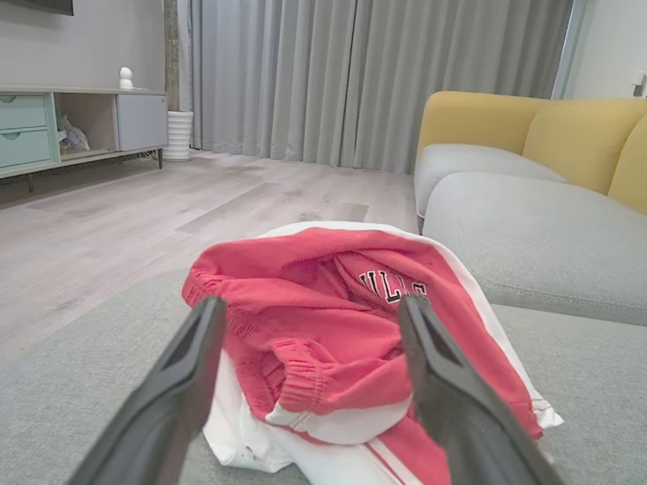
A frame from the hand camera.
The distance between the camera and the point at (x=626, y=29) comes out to 2.29 m.
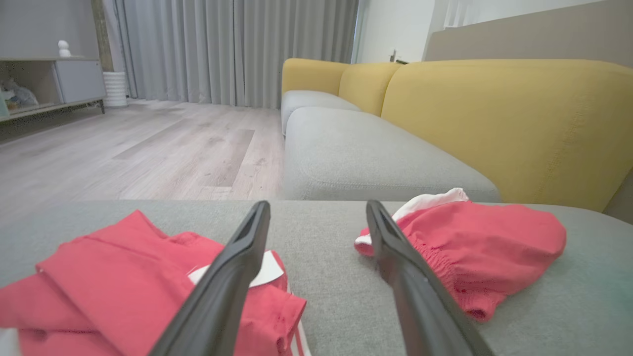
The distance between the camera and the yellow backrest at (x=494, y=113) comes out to 0.74 m.
